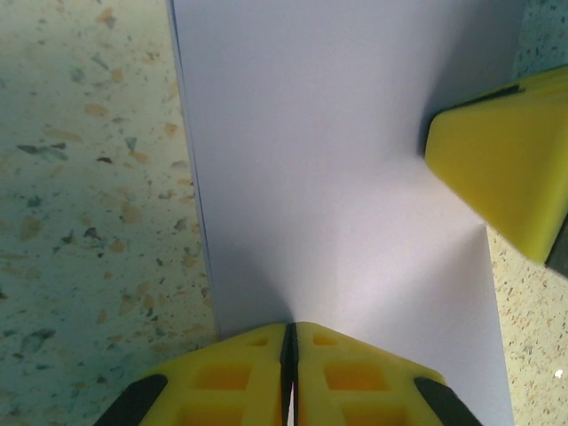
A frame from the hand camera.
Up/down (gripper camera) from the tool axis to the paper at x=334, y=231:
up
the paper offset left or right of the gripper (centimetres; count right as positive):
1.2
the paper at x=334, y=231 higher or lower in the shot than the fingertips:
higher
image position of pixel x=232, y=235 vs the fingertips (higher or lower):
higher
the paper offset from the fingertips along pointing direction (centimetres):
1.1
